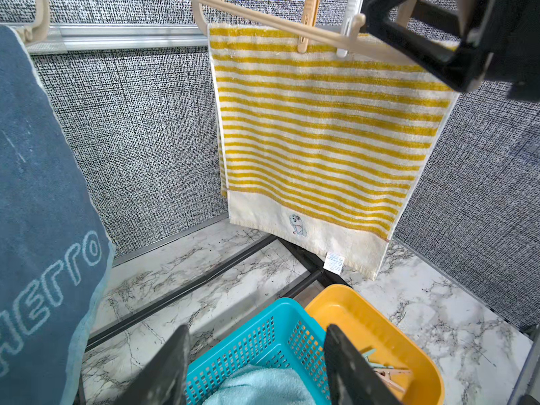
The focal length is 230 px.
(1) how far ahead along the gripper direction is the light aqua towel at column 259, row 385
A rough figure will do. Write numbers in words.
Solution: sixteen centimetres
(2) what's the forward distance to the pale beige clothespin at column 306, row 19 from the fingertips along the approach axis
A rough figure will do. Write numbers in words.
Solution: twenty-eight centimetres
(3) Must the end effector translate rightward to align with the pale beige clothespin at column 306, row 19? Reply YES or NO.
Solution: YES
